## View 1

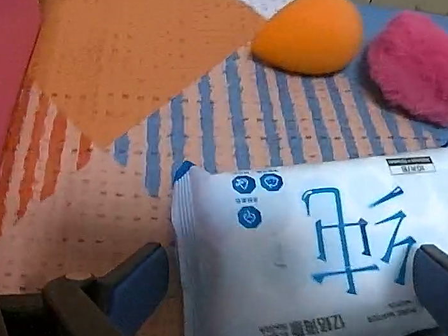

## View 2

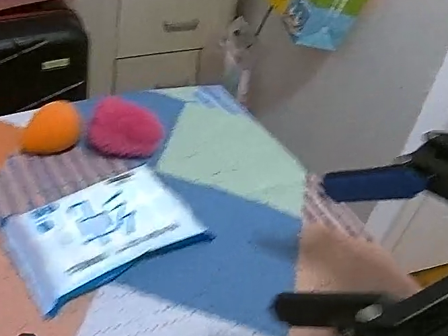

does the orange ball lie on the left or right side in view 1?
right
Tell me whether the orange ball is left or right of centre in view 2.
left
